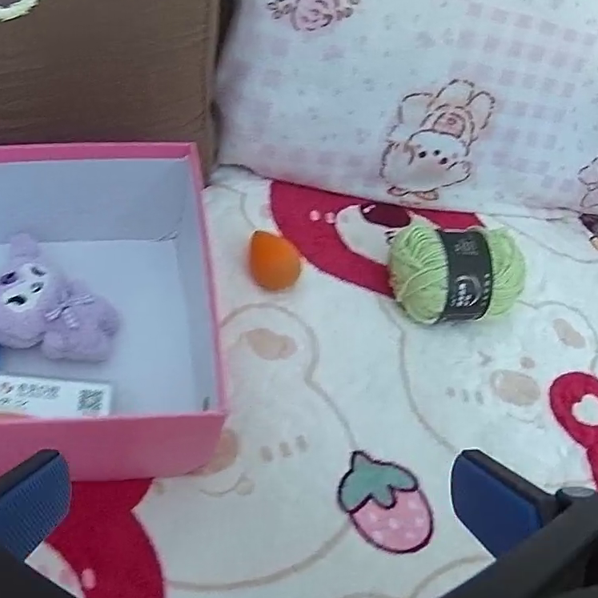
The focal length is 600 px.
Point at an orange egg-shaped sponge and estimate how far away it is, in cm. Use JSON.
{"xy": [274, 258], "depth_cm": 47.4}
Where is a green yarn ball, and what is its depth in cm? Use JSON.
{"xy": [458, 271], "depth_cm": 45.5}
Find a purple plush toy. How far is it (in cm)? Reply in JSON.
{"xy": [46, 310], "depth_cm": 39.8}
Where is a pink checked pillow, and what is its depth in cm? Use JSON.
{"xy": [474, 22], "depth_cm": 43.8}
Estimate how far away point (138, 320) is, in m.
0.448
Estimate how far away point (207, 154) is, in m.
0.517
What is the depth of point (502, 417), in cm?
45.3
